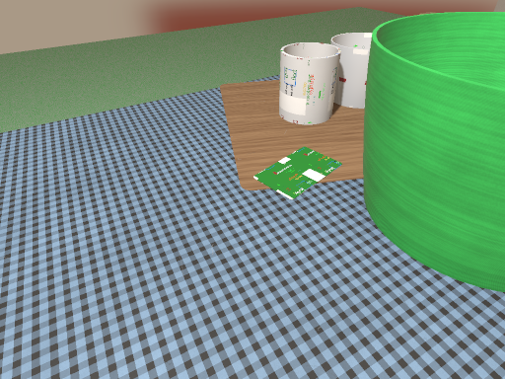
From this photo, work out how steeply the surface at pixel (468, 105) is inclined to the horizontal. 86°
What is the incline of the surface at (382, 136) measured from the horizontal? 82°
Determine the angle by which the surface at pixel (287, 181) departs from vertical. 90°
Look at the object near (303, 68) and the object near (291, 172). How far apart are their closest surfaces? 6 cm
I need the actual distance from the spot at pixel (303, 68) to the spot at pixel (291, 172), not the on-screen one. 13 cm
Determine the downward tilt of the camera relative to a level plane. 38°
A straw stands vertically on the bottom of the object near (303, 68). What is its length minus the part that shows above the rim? 8 cm
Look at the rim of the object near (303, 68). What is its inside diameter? 7 cm
